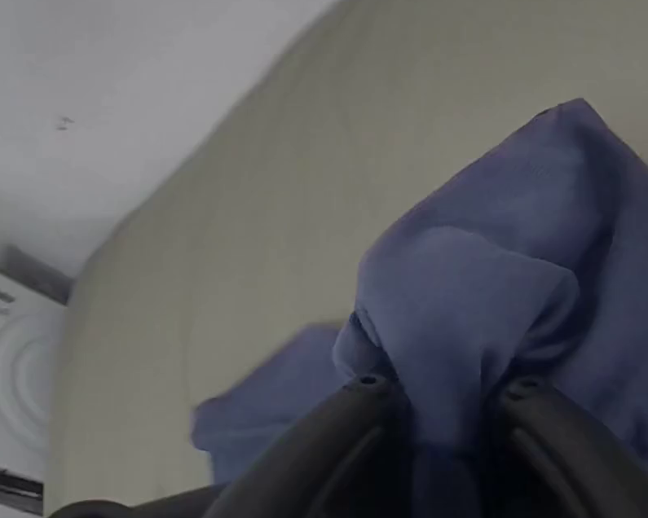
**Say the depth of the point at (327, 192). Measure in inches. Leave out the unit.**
18.8

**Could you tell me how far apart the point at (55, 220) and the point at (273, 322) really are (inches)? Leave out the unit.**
44.9

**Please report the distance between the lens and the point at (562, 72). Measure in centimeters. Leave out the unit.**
29.4

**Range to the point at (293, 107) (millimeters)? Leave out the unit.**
639

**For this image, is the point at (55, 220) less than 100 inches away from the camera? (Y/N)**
Y

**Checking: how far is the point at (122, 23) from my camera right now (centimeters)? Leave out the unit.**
81.6

